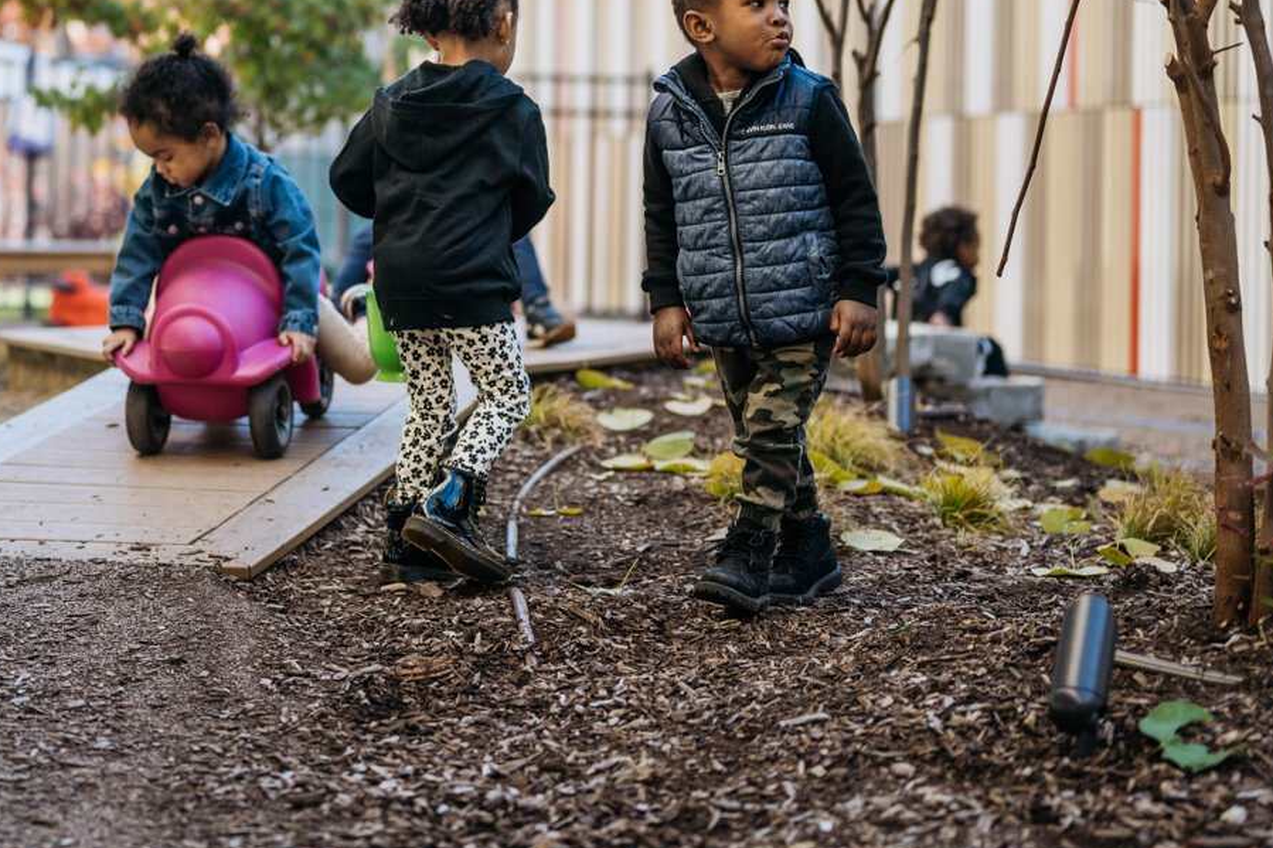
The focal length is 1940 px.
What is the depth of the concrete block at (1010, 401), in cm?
741.8
